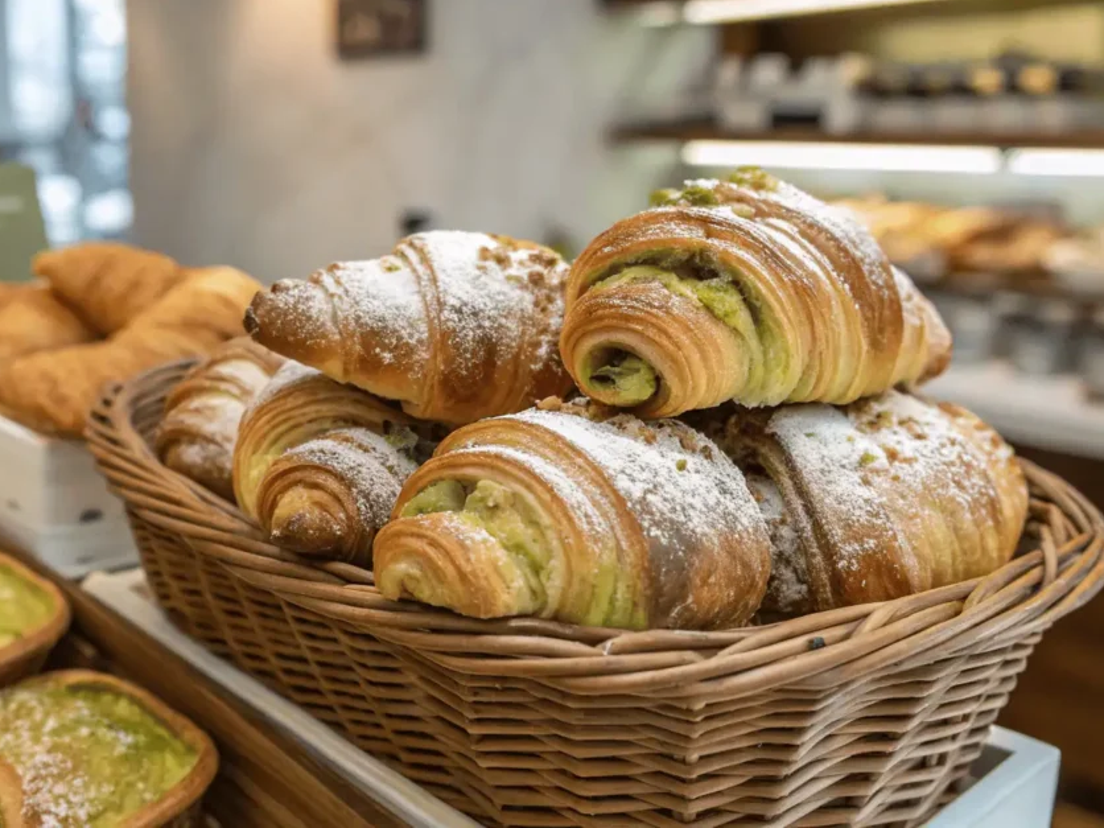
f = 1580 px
Seen from the camera, which is farther off, point column 104, row 524 or the woven basket rim seen at column 622, row 653? Answer: point column 104, row 524
Seen from the camera, which is farther off, point column 692, row 675 or point column 852, row 586? Answer: point column 852, row 586
Distance of the croissant seen at column 577, row 526 from the lens? Report lengths in centimeters. Answer: 53.1
Depth estimate for point column 678, row 316, please. Report lengths in centimeters. Answer: 57.1
Find the real distance, not the image one, between the woven basket rim seen at column 622, row 653 and the croissant seen at column 577, row 526. Report lengths in centimeters. Answer: 4.6
how far is it point column 852, row 586 to point column 104, row 524
Report lengths in centimeters. Answer: 46.1
Measure how far point column 678, row 316 and point column 692, row 675 are from each other. Report lengths in centimeters. Answer: 13.8
